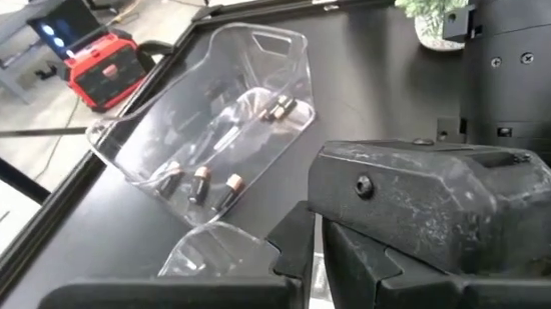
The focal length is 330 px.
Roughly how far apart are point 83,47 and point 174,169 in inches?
82.72

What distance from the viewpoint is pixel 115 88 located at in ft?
6.901

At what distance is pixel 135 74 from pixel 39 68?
1.123 meters

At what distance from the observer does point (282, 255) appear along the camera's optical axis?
2.61 inches

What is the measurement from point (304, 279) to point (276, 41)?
0.404 m

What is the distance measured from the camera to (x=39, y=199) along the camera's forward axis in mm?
1519

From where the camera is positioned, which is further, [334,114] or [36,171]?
[36,171]

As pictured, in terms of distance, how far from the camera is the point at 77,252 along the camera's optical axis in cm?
40.3

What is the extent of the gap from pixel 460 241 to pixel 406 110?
0.361 meters

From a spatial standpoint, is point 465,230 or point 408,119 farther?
point 408,119

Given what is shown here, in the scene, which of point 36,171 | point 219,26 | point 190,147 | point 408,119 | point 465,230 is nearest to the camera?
point 465,230

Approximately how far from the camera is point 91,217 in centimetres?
43.8

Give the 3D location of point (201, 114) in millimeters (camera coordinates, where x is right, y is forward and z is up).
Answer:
(-108, 483, 59)

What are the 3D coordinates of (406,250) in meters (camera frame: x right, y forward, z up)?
(0.027, 0.065, -0.020)

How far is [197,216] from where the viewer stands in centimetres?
37.9

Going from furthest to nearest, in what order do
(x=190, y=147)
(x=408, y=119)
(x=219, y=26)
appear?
(x=219, y=26) → (x=190, y=147) → (x=408, y=119)

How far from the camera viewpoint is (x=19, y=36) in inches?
95.93

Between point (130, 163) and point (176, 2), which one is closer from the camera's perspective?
point (130, 163)

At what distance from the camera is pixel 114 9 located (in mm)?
3124

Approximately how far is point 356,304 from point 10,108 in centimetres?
323.5

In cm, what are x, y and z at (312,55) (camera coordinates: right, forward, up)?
(6.0, 52.8, 16.1)

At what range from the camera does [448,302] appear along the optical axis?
0.036 m

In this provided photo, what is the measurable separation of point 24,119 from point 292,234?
113.47 inches
